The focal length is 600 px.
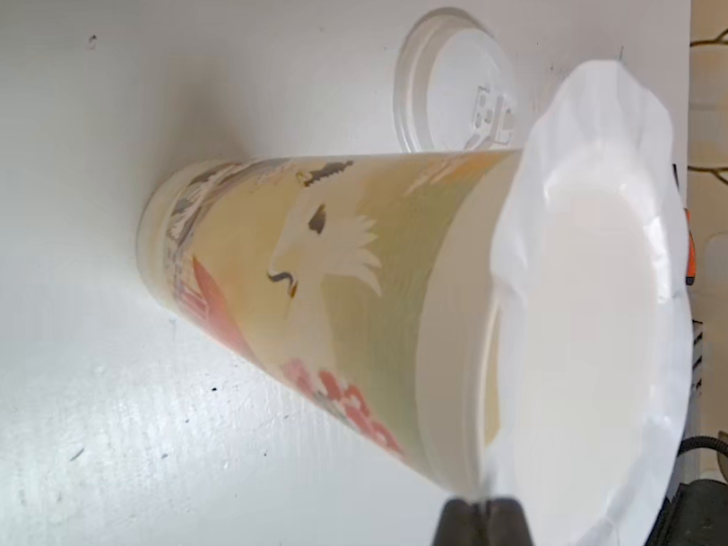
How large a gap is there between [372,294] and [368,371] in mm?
15

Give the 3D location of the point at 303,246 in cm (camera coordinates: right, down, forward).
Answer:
(-1.3, -0.7, 15.2)

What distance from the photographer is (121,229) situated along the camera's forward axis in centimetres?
23.0

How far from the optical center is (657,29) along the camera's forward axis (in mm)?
499

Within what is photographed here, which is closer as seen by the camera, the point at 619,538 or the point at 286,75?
the point at 619,538

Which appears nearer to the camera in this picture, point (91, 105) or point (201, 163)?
point (91, 105)

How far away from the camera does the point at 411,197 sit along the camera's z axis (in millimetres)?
130

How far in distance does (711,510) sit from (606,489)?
1.235ft

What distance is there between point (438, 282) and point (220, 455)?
7.41 inches

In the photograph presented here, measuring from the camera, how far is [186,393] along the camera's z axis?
25.9 centimetres

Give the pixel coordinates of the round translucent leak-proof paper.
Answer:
(594, 325)

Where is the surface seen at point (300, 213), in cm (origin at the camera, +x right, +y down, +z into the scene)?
(-1.5, -1.5, 15.9)

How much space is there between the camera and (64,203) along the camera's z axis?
0.217m

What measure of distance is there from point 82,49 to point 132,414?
0.121 m

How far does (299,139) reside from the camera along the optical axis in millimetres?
269

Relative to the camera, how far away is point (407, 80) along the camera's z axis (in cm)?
30.4

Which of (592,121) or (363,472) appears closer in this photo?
(592,121)

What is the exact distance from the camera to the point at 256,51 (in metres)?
0.249
